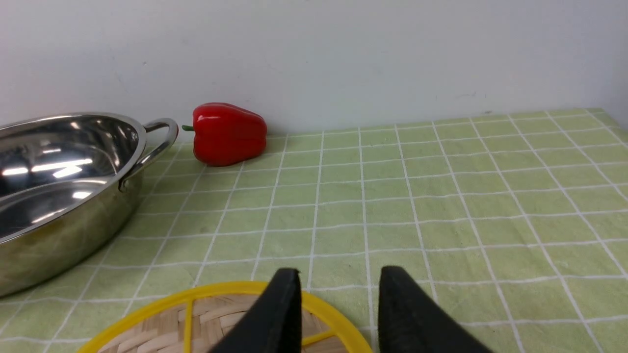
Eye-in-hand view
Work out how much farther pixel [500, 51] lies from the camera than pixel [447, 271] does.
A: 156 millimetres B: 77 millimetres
A: 156 millimetres
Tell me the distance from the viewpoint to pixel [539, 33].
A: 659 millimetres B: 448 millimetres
B: 448 millimetres
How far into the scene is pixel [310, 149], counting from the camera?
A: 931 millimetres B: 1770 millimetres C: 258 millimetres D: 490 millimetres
D: 490 millimetres
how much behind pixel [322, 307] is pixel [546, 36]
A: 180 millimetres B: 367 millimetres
A: 180 millimetres
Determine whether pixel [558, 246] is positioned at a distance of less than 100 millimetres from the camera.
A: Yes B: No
B: No
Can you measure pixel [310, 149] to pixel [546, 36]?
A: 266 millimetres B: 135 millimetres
A: 266 millimetres
